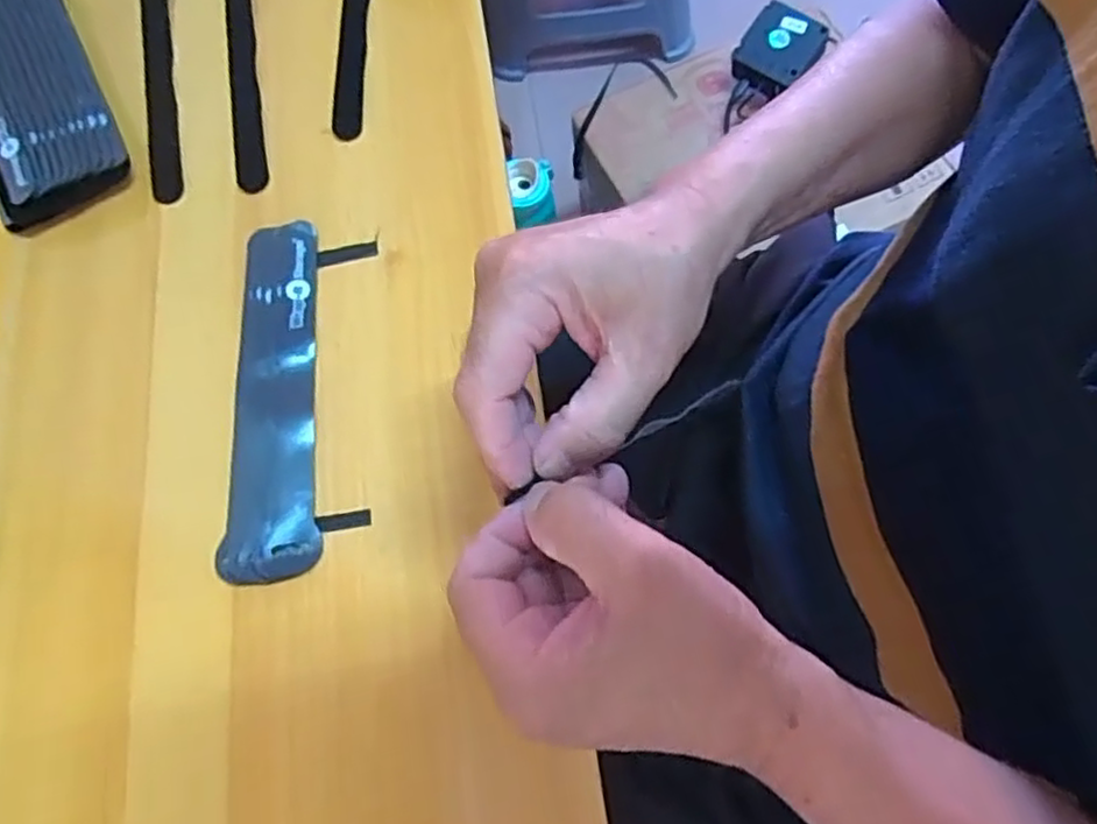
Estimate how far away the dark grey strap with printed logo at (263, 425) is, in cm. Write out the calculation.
Endpoints: (270, 227), (270, 585)
True size ~ 19.6 cm
Apparent size = 585 - 227 = 358 px
Focal length ~ 780 px
Distance from the camera = focal length * true size / apparent size = 780 * 19.6 / 358 = 42.7 cm
